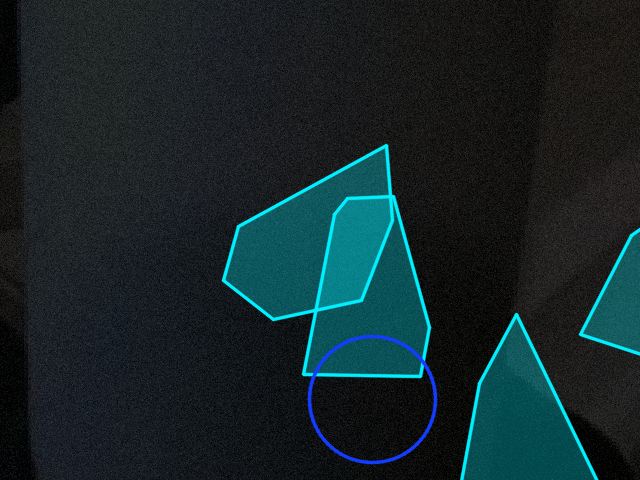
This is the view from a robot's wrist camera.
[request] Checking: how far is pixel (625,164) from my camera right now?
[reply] Roughly 38.5 cm.
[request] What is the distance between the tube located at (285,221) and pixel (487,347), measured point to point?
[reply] They're about 2.1 cm apart.
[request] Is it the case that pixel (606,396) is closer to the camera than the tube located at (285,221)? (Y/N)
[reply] N
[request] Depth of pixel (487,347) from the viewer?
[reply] Roughly 7.4 cm from the viewpoint.
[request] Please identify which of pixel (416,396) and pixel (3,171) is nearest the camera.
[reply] Pixel (416,396) is in front.
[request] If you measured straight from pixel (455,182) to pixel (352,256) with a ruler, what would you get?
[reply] About 1.0 cm, straight-line.
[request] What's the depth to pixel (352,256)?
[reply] I'd say 6.5 cm.
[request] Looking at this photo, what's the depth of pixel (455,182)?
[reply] That's 6.9 cm.
